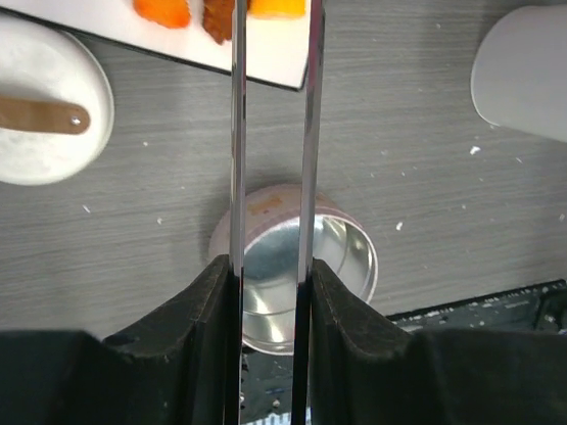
Out of pixel <17, 194> and pixel <409, 168>, the one further from the camera is pixel <409, 168>.
Measured in 3D, the distance from pixel <90, 219> to pixel <409, 168> is 28.9 cm.
The camera's distance to pixel <90, 219> comes out to 31.0 cm.
Out of pixel <96, 254> and pixel <69, 83>, closest to the camera is pixel <69, 83>.
Pixel <216, 314> and pixel <96, 254> sit about 27.1 cm from each other.
Of pixel <216, 314> and pixel <322, 273>, the lower depth value goes to pixel <216, 314>.
The straight-line distance between pixel <322, 273> and pixel <69, 83> is 21.8 cm.
